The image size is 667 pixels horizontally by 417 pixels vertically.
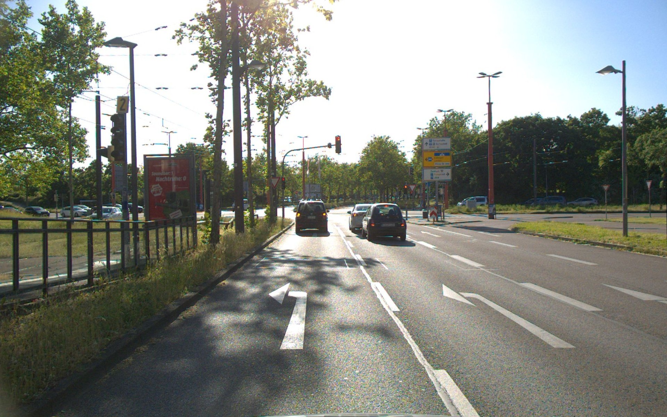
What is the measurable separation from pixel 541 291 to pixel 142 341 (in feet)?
23.3

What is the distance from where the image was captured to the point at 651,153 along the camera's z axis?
2188 inches

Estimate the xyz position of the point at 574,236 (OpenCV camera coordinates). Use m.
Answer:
(9.64, 1.22, 22.99)

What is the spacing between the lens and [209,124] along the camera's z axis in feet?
47.9

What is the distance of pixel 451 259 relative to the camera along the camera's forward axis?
1590 centimetres

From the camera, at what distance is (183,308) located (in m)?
7.67

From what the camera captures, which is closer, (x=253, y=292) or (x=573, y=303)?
(x=573, y=303)

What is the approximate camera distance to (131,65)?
11270 millimetres

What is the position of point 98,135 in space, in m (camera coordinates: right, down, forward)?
(-16.19, -4.49, 37.84)

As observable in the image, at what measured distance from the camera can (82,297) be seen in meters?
6.78

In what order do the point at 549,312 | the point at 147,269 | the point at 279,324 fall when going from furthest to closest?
the point at 147,269
the point at 549,312
the point at 279,324

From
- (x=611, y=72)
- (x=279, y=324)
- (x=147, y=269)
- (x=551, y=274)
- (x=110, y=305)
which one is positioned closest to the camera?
(x=110, y=305)

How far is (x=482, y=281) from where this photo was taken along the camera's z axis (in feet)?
37.8

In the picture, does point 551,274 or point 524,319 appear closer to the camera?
point 524,319

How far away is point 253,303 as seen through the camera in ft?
28.8

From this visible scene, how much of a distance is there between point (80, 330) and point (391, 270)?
889cm

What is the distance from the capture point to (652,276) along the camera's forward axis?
39.6 feet

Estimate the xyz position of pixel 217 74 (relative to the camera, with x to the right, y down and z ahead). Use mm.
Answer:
(-3232, -3314, 14909)

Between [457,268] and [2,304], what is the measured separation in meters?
10.5

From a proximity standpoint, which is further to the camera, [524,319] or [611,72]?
[611,72]

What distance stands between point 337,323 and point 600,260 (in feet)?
35.6

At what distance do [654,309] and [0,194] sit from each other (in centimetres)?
5087

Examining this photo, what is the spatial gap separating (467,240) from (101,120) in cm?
2666
